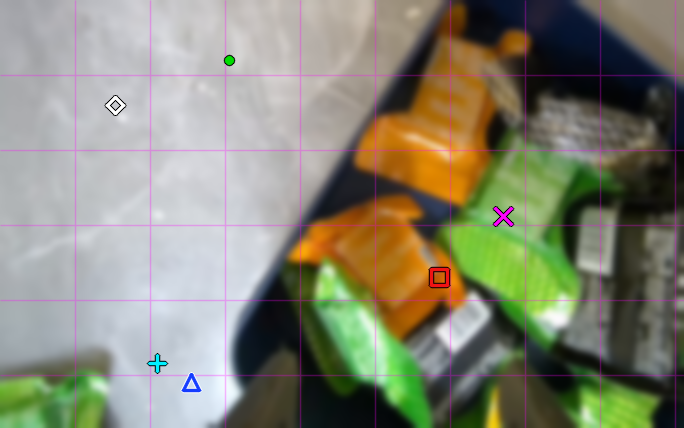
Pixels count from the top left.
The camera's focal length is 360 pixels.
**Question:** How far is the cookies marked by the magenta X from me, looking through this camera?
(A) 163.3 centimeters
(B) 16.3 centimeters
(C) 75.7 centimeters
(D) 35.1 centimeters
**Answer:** (B) 16.3 centimeters

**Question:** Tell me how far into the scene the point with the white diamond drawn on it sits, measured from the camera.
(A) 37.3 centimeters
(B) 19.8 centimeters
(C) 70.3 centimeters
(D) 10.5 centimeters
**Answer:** (B) 19.8 centimeters

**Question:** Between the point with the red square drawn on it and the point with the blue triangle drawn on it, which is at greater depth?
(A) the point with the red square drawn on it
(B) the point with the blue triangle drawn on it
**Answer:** (B) the point with the blue triangle drawn on it

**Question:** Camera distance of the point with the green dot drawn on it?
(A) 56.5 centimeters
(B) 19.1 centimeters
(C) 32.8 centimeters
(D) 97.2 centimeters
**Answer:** (B) 19.1 centimeters

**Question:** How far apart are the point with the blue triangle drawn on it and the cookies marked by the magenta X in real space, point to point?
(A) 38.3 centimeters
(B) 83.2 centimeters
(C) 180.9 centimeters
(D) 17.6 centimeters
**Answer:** (D) 17.6 centimeters

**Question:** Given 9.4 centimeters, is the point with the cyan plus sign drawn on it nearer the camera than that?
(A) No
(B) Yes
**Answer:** (A) No

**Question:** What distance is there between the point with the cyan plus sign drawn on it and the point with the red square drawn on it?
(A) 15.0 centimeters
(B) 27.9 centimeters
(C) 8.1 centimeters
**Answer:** (A) 15.0 centimeters

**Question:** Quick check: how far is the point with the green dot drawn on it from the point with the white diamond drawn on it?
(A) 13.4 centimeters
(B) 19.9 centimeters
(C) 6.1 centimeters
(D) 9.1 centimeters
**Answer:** (C) 6.1 centimeters

